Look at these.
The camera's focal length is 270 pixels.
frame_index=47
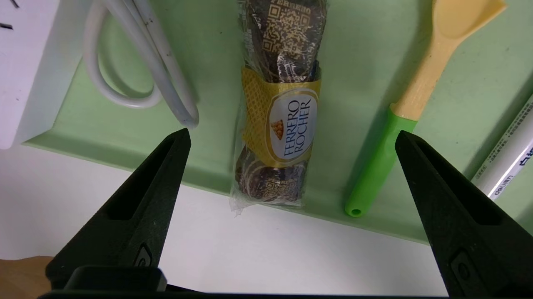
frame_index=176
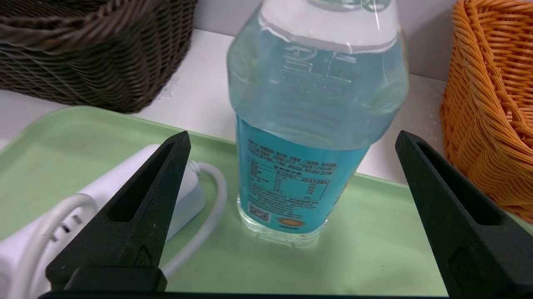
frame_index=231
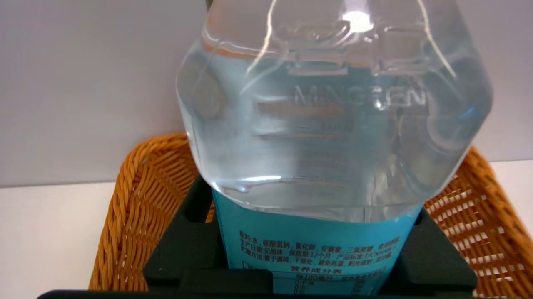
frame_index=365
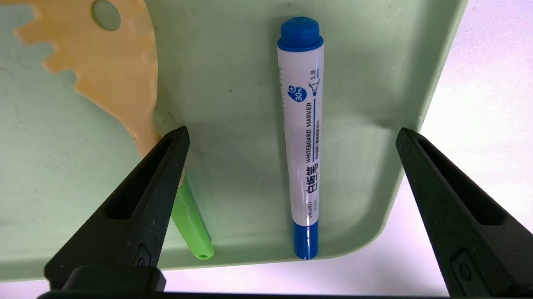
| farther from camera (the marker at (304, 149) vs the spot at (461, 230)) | the marker at (304, 149) |
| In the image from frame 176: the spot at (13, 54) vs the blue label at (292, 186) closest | the blue label at (292, 186) |
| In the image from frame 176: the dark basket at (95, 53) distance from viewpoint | 6.3 inches |
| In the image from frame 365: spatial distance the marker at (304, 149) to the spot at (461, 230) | 2.4 inches |
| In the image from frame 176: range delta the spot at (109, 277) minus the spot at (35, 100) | -7.3 inches |
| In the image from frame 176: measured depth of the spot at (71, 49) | 5.6 inches |
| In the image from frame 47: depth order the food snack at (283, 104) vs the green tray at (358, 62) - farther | the green tray |
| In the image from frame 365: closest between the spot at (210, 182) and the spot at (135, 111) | the spot at (135, 111) |
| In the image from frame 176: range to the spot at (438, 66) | 11.5 inches |
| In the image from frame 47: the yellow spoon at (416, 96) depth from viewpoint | 5.3 inches |
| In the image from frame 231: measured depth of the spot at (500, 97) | 9.9 inches |
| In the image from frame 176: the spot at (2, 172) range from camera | 7.6 inches |
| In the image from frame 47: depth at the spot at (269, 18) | 4.2 inches |
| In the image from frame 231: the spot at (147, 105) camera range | 8.6 inches |
